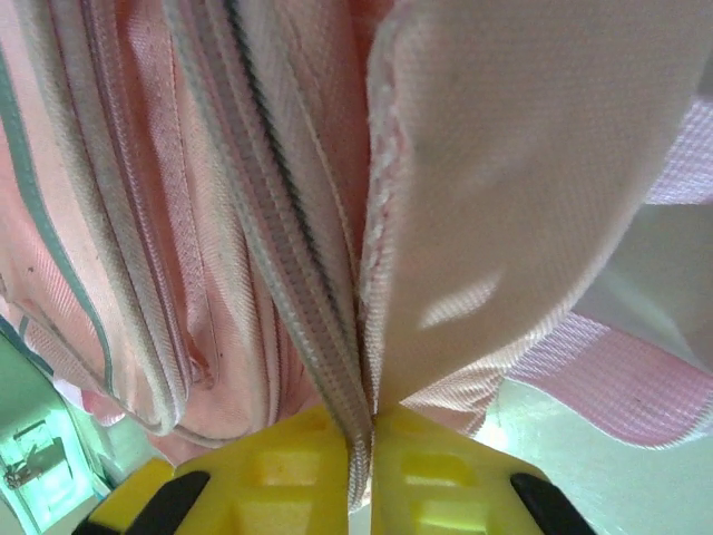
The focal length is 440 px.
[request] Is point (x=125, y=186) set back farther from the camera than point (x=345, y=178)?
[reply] Yes
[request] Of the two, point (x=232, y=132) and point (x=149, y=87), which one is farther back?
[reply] Point (x=149, y=87)
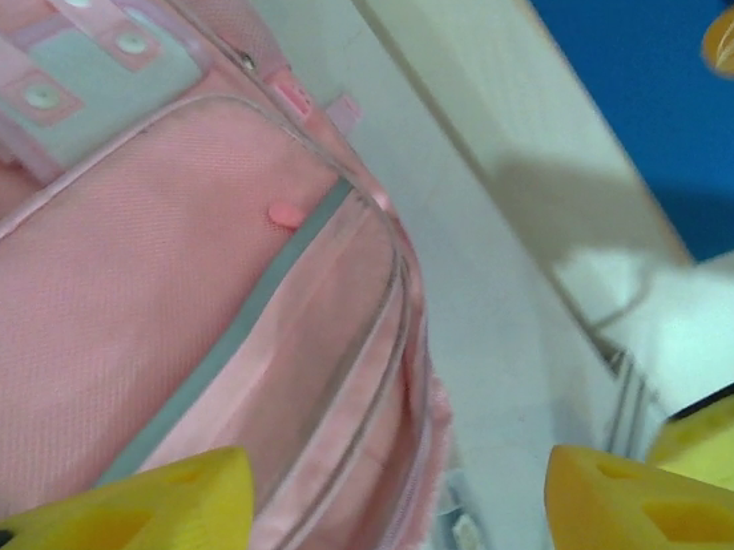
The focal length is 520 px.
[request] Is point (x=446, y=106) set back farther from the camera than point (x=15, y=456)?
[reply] Yes
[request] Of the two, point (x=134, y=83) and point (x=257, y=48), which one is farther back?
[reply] Point (x=257, y=48)
